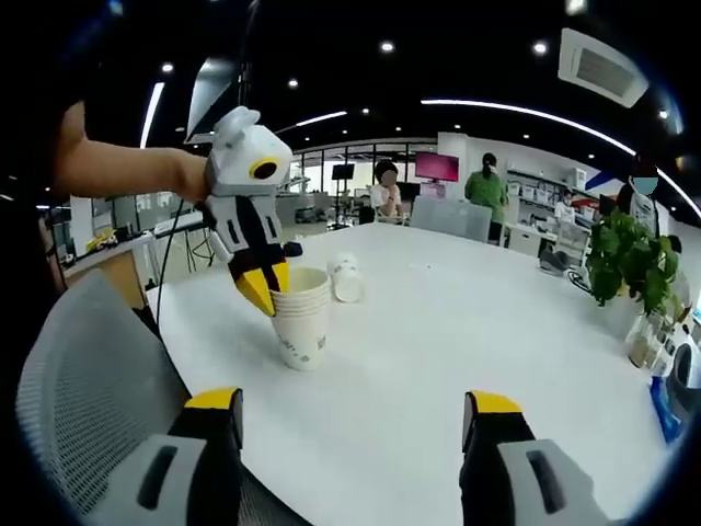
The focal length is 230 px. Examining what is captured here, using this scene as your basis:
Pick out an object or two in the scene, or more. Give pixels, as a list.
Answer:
- potted plant (630, 263)
- grey mesh chair (88, 384)

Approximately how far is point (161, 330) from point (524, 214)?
5.368m

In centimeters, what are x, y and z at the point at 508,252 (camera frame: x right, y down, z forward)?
(72.3, -13.7, 88.0)

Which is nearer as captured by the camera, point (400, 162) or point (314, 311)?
point (314, 311)

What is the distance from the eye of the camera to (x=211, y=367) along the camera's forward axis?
247mm

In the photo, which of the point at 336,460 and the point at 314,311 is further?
the point at 314,311

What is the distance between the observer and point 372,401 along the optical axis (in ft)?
0.731

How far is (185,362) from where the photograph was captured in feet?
0.807

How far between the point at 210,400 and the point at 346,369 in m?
0.203

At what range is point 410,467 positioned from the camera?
0.487ft

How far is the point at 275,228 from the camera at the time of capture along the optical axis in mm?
235

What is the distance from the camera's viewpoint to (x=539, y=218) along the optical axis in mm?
3501

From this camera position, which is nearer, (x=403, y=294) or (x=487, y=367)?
(x=487, y=367)

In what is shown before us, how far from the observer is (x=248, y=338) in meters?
0.313

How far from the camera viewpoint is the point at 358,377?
25.7 cm

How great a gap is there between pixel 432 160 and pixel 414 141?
2.795 metres

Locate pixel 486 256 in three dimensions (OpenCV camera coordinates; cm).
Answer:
(52.0, -9.8, 77.7)

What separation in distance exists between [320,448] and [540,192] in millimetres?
5381
